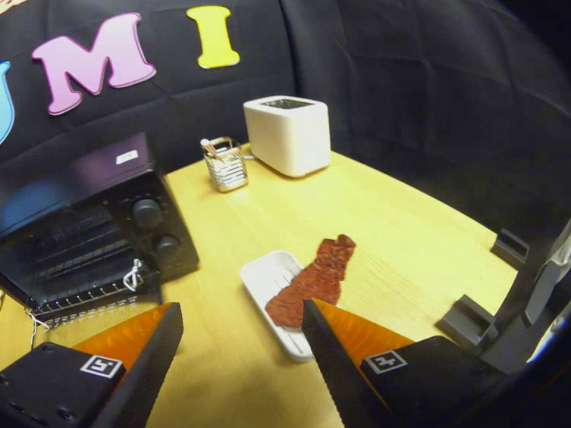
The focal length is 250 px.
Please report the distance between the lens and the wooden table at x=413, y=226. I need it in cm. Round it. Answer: Roughly 38 cm.
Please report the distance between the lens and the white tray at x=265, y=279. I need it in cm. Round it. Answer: Roughly 30 cm.
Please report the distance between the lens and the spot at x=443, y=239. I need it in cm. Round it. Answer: Roughly 35 cm.
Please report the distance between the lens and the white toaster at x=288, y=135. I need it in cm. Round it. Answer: Roughly 45 cm.
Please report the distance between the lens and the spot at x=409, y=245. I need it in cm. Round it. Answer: Roughly 35 cm.
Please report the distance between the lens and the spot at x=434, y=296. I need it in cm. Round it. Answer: Roughly 27 cm.
